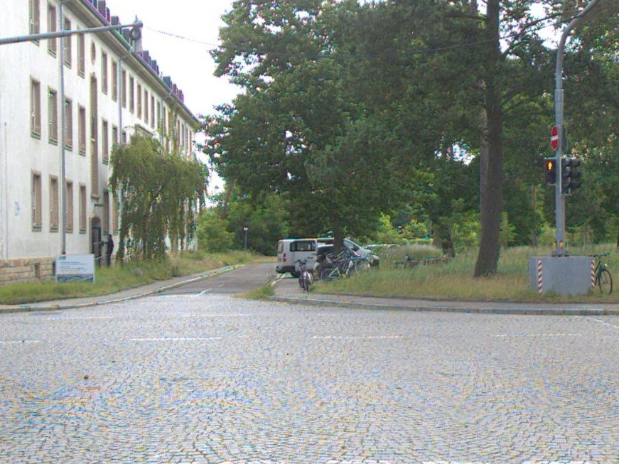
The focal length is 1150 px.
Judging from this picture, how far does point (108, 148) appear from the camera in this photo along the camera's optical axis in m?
60.9

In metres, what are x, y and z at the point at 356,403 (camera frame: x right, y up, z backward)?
(0.46, -1.59, -11.14)

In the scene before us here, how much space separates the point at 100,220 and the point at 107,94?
22.3ft

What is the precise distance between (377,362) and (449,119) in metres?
17.7

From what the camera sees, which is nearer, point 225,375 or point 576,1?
point 225,375

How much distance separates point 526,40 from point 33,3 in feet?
70.2

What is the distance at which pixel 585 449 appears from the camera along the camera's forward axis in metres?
8.65

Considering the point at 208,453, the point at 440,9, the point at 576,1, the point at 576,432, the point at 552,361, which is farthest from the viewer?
the point at 440,9

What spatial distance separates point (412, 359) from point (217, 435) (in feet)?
21.1

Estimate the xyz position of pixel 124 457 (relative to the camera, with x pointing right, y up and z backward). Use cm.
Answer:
(-137, -159, -857)

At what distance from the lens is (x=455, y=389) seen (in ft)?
39.8

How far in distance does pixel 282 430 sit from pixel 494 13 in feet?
95.3

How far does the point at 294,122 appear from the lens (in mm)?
46154

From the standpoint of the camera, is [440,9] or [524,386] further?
[440,9]

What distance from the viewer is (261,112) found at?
154ft

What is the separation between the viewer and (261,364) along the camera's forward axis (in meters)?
15.1

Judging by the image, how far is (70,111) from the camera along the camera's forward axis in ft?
170

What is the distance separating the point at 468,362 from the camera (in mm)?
14955

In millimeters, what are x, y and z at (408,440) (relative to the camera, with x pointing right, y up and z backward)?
(791, -1580, -9073)

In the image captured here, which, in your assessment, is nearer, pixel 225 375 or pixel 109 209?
pixel 225 375

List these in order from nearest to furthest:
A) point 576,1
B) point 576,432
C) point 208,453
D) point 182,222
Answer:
point 208,453 → point 576,432 → point 576,1 → point 182,222

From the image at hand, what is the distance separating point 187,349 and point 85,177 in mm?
38477

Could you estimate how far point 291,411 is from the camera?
10684 millimetres
